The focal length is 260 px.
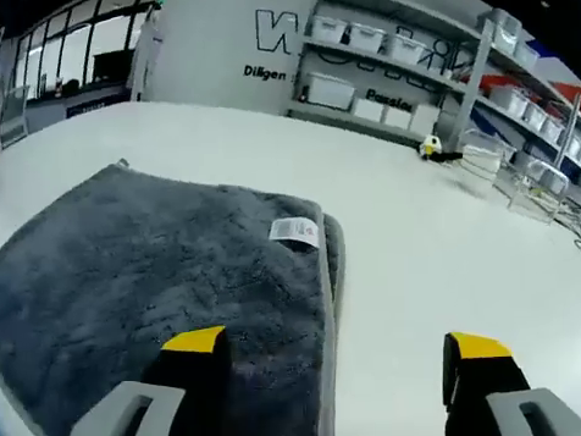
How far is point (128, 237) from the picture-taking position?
0.22 m

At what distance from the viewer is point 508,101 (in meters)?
1.68

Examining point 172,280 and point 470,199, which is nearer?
point 172,280

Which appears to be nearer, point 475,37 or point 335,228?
point 335,228

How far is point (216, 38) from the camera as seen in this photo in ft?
7.08

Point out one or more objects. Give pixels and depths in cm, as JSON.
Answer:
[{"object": "white label", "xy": [294, 232], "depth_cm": 25.3}, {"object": "towel", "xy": [133, 279], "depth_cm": 18.1}]

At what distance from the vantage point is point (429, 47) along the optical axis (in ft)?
6.59

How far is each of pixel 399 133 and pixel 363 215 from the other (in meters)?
1.95

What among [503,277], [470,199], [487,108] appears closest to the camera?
[503,277]

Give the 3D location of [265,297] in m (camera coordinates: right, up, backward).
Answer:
(-0.020, -0.060, -0.190)

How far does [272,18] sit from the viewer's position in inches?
81.47

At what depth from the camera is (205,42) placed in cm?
216.3

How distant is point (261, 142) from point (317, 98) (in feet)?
5.79

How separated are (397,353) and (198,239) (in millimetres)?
203

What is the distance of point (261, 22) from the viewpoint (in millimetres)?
2091

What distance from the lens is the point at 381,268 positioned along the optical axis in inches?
10.51

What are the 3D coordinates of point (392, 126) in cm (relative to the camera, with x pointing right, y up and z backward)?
(85.2, 79.1, -198.2)

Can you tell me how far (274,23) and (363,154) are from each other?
232.8 centimetres
